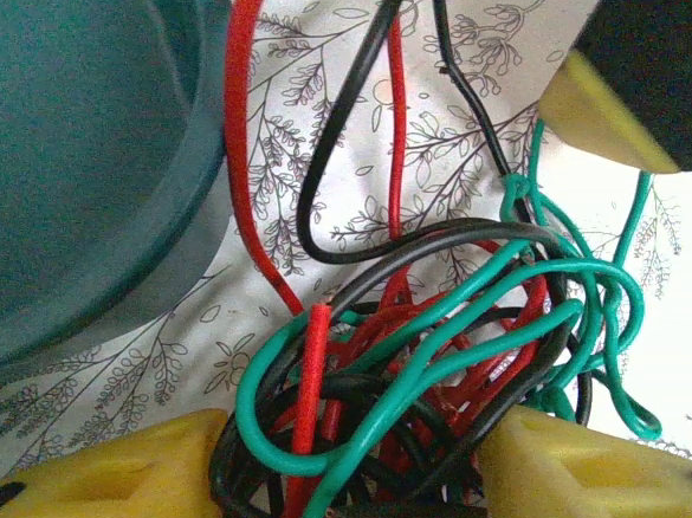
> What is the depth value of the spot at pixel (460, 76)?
143 millimeters
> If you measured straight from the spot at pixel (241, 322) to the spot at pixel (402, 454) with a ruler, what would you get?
60 millimeters
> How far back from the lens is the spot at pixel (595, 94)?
93 millimeters
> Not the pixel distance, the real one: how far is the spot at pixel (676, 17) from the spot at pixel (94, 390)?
148 millimeters
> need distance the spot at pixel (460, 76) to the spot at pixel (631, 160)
61 millimeters
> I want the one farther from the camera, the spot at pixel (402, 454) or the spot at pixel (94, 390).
The spot at pixel (94, 390)
